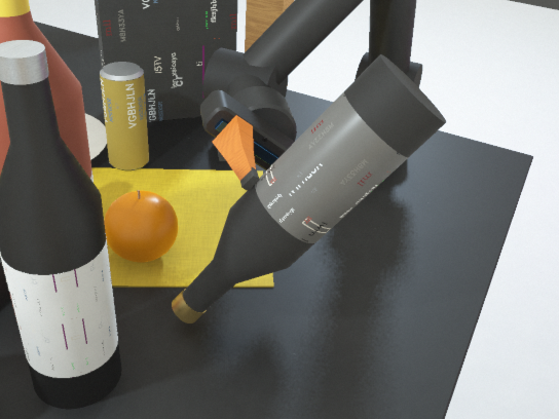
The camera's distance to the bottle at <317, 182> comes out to 20.0 inches.
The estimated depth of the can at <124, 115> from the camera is 31.0 inches.
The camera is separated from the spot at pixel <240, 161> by 21.9 inches.
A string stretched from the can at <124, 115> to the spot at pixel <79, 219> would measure 14.9 inches.
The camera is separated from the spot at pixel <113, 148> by 32.2 inches.
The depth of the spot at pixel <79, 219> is 17.2 inches.
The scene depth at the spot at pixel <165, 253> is 26.8 inches.
